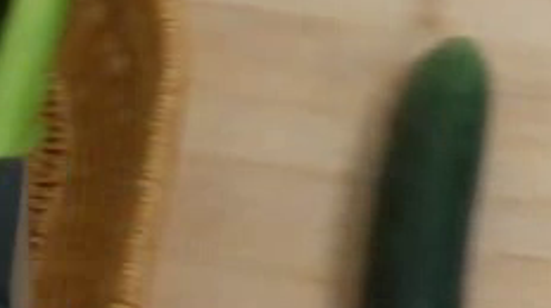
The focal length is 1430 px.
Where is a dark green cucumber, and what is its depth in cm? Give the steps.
Position in the image: (428, 176)
Opposite edges: (373, 220), (468, 231)
Apparent size = √((468 - 373)² + (231 - 220)²) = 96 px
Actual size ≈ 3.4 cm
Distance = focal length × actual size / apparent size = 1430 × 3.4 / 96 = 50.6 cm
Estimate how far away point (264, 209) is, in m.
0.562
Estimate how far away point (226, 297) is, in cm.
54.2
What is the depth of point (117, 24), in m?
0.567
